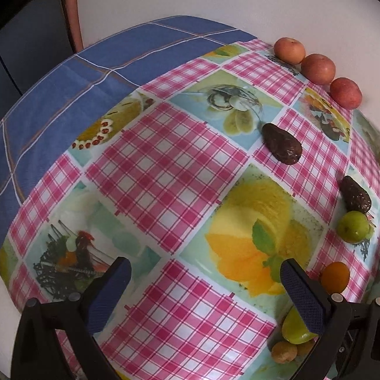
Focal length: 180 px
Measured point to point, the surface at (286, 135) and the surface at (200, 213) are 11.7 centimetres apart.
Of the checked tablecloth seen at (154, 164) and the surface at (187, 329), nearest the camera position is the surface at (187, 329).
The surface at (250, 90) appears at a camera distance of 21.9 centimetres.
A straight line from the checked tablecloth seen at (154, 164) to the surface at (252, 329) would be 18.0 centimetres long.
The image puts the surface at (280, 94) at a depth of 22.0 centimetres.
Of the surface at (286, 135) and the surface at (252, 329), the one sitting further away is the surface at (286, 135).
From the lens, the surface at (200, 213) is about 15.4 centimetres away.
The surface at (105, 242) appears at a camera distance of 14.0 centimetres.
